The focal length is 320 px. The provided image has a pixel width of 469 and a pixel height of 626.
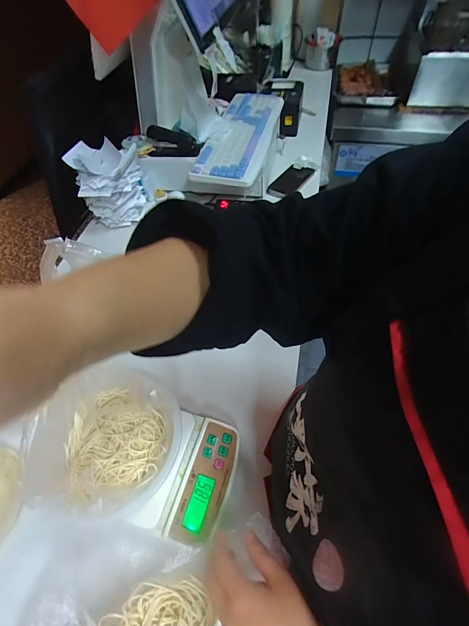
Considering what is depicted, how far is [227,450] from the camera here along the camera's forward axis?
1.510ft

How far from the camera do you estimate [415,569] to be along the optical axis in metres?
0.17

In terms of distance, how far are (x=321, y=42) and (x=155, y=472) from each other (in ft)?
5.21

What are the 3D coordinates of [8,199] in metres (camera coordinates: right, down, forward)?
(-1.595, -0.802, 2.259)

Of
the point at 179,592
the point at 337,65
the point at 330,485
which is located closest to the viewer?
the point at 330,485

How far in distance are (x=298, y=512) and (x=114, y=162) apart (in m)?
0.74

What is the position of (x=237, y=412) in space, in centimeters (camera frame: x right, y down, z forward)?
(0.5, 16.1, 52.0)

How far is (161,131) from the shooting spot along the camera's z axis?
0.76 m

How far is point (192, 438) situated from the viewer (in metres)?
0.47

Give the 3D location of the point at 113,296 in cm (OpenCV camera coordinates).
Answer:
(-5.4, -0.7, 14.5)

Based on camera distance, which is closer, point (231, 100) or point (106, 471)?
point (106, 471)

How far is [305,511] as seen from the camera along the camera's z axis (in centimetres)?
29.8

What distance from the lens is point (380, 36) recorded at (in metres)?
1.31

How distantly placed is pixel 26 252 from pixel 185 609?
214.3 centimetres

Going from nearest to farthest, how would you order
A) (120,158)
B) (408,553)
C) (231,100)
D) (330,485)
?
(408,553) → (330,485) → (120,158) → (231,100)

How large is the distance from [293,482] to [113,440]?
0.768ft

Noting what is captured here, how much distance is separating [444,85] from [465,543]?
4.539 feet

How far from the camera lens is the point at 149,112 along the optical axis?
29.95 inches

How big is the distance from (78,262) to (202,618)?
49.4 cm

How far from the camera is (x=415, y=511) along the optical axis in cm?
18.5

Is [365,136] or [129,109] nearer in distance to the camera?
[129,109]

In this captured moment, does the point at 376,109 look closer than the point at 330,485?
No

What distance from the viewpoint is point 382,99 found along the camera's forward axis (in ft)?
3.69
